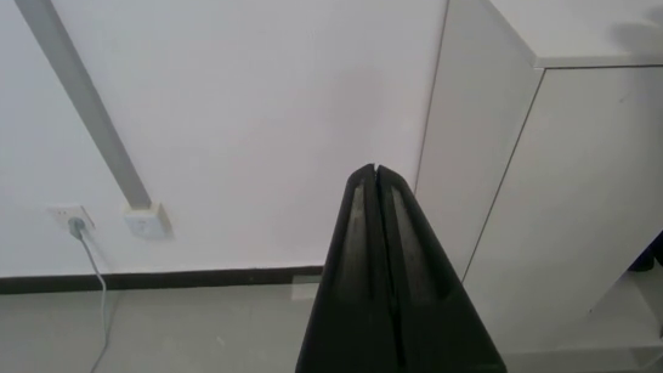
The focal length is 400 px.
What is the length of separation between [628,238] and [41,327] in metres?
1.15

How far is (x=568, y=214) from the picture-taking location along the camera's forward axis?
41.8 centimetres

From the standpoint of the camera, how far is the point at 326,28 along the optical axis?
0.55m

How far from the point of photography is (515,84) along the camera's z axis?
1.102 ft

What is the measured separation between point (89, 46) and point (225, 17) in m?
0.20

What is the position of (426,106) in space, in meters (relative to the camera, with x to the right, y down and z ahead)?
(0.152, -0.128, 0.635)

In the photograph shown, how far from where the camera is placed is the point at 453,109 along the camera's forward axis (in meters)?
0.51

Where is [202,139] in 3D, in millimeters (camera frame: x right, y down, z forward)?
(-215, -79, 672)

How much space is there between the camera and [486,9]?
1.288 feet

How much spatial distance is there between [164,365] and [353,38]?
0.77m

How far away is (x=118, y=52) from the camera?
567mm

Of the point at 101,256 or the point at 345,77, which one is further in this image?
the point at 101,256

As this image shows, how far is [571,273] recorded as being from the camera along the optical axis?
517mm

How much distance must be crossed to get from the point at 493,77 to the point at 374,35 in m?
0.22

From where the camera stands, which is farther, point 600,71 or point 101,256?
point 101,256

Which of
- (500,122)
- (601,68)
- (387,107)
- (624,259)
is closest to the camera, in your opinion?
(601,68)

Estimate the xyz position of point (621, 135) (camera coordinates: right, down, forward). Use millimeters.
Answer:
(255, -45, 343)

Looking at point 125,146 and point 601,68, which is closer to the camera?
point 601,68

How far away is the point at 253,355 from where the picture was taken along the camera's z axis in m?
0.86

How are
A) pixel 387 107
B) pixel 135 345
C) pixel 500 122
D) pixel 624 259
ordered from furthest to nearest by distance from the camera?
pixel 135 345 → pixel 387 107 → pixel 624 259 → pixel 500 122

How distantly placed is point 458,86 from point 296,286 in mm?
651

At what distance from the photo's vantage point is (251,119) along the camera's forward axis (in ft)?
2.12

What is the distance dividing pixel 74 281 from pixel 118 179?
16.30 inches
